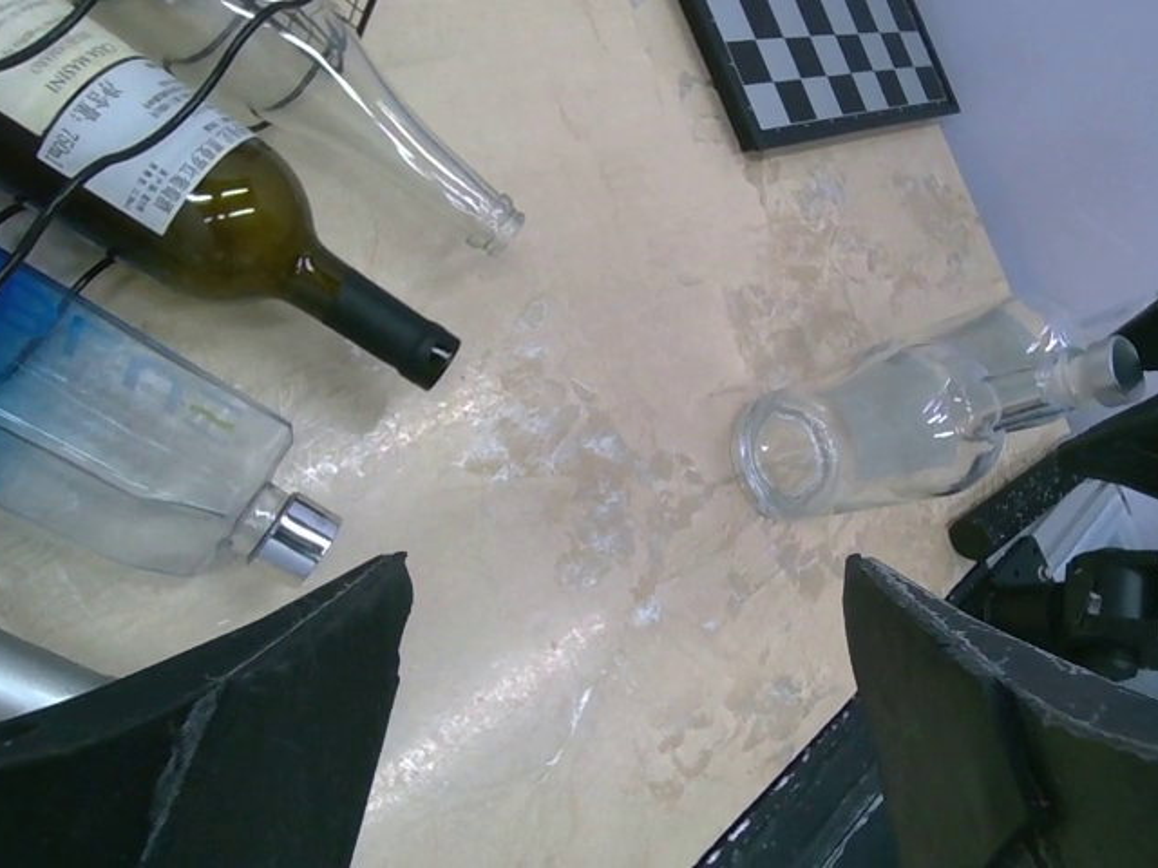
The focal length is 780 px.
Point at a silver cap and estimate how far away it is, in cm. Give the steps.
Location: (301, 534)
Edges: (279, 567), (319, 505)
Size in pixels = √((319 − 279)² + (567 − 505)²) = 74 px
Real size ≈ 2.8 cm
Distance from the camera = focal length × real size ÷ size in pixels = 780 × 2.8 ÷ 74 = 29.5 cm
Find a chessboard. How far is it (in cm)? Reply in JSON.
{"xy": [822, 64], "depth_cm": 65.3}
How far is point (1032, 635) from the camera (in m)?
0.599
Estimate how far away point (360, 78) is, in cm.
35.3
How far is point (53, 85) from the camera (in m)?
0.272
